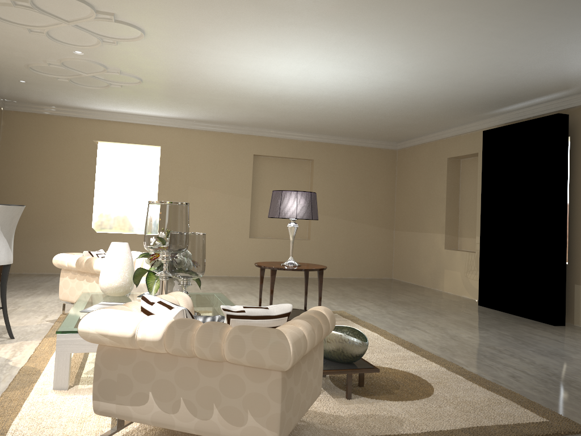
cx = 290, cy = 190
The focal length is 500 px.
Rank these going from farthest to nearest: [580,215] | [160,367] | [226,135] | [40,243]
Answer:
[226,135], [40,243], [580,215], [160,367]

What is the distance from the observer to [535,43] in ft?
12.6

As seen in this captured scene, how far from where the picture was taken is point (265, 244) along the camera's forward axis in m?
8.04

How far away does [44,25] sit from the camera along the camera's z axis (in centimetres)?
401

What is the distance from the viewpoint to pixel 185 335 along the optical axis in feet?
5.71

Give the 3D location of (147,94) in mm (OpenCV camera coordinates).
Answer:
(-1756, -1182, 6158)

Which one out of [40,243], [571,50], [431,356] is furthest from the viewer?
[40,243]

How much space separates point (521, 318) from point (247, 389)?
178 inches

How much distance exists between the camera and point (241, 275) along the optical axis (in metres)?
7.91

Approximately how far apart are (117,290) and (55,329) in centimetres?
68

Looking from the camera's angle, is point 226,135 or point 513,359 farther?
point 226,135

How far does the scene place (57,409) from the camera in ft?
7.48

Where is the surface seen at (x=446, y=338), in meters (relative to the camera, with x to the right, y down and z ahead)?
(1.31, 1.23, 4.22)

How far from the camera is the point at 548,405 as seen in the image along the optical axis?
2703mm

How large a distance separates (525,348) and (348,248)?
459 cm

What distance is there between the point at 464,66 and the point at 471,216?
318 cm

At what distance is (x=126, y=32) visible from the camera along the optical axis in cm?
405

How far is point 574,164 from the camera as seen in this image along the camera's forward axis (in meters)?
5.21

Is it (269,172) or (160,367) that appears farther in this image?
(269,172)

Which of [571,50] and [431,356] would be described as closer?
[431,356]

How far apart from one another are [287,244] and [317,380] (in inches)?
237

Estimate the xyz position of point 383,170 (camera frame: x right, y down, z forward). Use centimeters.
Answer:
(161, -36, 871)

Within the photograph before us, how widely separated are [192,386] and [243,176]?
248 inches
